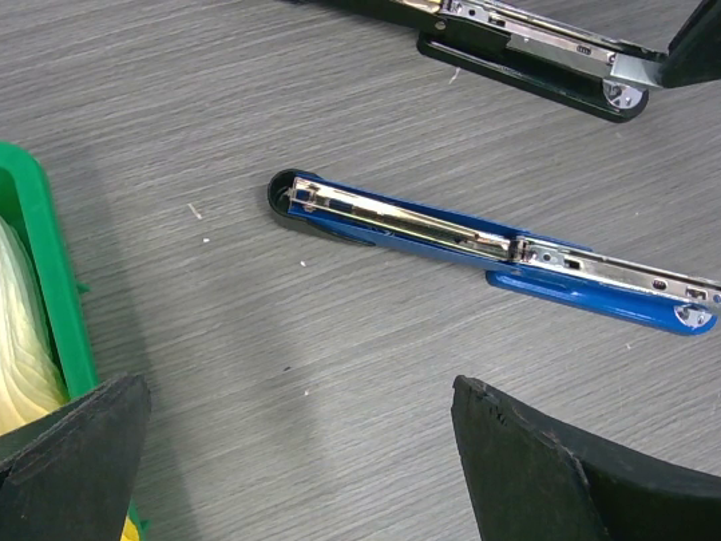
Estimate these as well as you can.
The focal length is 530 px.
Please say if the blue stapler near (557, 271) is on the left or right of the tool.
A. left
B. right
Answer:
B. right
In the direction the gripper is pointing, how far off is the green basket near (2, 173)?
A. 7.6 cm
B. 11.4 cm
Answer:
B. 11.4 cm
You're trying to reach the green basket. Move left or right?
A. right
B. left
Answer:
B. left
What's the distance between the gripper's fingertips and the black stapler near (583, 70)?
A. 28.4 cm
B. 14.5 cm
C. 7.4 cm
Answer:
A. 28.4 cm
Would the gripper still be short of the blue stapler near (557, 271) after advancing 30 cm in the direction it points?
A. No
B. Yes
Answer:
A. No
